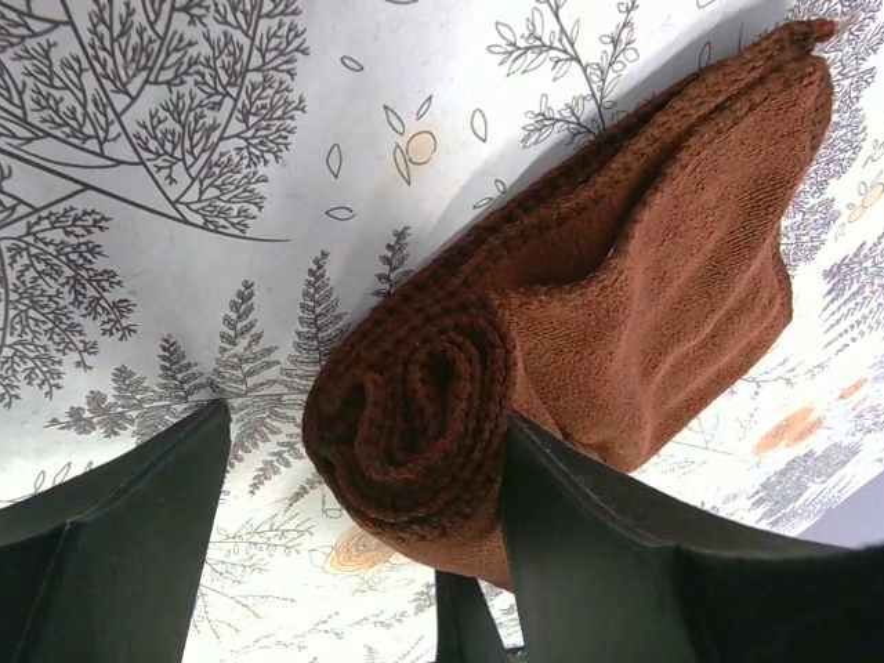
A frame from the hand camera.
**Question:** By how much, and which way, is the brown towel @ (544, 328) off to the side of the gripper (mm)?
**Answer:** 48 millimetres to the right

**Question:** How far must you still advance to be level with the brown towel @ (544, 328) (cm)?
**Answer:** about 1.8 centimetres

